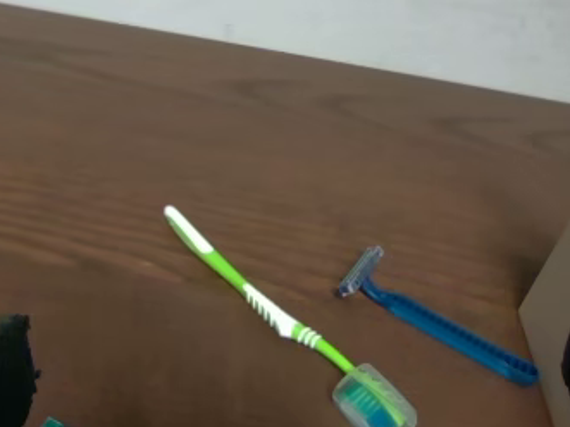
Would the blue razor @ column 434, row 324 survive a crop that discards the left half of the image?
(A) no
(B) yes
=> B
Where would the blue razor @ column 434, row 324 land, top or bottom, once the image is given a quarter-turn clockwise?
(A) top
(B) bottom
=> B
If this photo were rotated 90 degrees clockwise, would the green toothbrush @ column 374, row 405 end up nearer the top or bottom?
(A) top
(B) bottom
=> B
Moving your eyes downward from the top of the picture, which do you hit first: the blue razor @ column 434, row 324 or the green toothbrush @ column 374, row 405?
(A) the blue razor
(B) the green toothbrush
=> A
